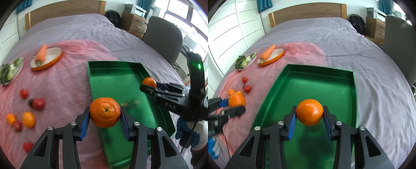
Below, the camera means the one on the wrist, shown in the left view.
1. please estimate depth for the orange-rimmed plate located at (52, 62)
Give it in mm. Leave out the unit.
256
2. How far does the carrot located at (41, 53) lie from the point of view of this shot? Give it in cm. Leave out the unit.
24.3
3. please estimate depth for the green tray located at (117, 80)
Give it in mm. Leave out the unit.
260
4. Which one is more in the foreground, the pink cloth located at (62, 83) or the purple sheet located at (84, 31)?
pink cloth
